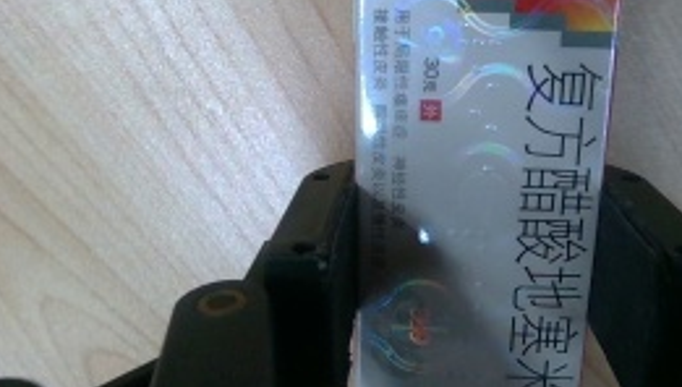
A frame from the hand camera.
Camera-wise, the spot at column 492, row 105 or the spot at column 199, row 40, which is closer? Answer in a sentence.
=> Comparing the spot at column 492, row 105 and the spot at column 199, row 40, the smaller distance from the camera belongs to the spot at column 492, row 105.
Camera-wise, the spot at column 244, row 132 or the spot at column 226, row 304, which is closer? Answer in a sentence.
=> Comparing the spot at column 244, row 132 and the spot at column 226, row 304, the smaller distance from the camera belongs to the spot at column 226, row 304.
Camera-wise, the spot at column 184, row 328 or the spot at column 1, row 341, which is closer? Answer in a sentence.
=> Comparing the spot at column 184, row 328 and the spot at column 1, row 341, the smaller distance from the camera belongs to the spot at column 184, row 328.
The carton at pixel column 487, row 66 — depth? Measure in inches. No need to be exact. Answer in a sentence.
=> The distance from the camera to the carton at pixel column 487, row 66 is 3 in.
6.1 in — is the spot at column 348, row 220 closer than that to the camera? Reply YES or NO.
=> YES
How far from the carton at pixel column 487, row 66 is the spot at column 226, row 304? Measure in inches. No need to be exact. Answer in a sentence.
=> Between the spot at column 226, row 304 and the carton at pixel column 487, row 66, the distance is 2 in.
